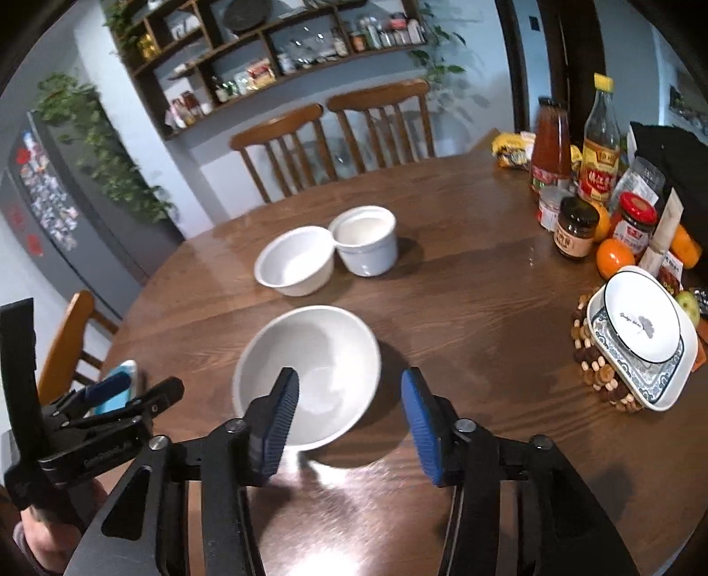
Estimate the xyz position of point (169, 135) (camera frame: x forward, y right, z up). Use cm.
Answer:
(92.4, -88.6, 81.7)

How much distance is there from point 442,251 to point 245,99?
124.7 centimetres

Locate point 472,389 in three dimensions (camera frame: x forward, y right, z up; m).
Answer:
(0.227, 0.112, -0.080)

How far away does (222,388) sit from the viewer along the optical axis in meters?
0.307

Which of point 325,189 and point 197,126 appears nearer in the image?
point 325,189

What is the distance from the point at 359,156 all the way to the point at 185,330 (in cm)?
99.0

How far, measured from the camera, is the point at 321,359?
0.281 meters

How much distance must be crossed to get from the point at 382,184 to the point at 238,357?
41.0 centimetres

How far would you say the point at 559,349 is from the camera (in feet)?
0.709

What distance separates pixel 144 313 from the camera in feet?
1.623

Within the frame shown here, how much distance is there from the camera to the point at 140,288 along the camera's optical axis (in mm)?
1051

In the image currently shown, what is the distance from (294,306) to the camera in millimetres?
361

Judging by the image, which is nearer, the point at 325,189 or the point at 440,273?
the point at 440,273

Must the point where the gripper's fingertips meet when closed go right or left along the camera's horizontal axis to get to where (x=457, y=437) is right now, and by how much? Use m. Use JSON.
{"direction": "right", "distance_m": 0.032}

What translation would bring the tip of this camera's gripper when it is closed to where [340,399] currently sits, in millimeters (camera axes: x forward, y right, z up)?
(124, -12, -57)

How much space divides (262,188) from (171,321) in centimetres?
88.3

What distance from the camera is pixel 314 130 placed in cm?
95.9

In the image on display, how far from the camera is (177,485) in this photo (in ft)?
0.183

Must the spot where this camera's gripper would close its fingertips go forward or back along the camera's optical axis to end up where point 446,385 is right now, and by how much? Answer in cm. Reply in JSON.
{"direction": "forward", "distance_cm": 10.8}

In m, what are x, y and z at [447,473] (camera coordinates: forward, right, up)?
(0.064, 0.027, -0.048)

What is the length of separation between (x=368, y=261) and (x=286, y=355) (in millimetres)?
145

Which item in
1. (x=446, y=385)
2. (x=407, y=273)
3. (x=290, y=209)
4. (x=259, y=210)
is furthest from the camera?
(x=259, y=210)

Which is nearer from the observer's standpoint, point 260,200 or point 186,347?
point 186,347

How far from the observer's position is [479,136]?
1.142 meters

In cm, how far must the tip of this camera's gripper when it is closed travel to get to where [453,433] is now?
6.2

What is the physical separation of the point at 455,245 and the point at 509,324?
0.141 m

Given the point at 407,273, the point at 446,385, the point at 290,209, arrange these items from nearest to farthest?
the point at 446,385 < the point at 407,273 < the point at 290,209
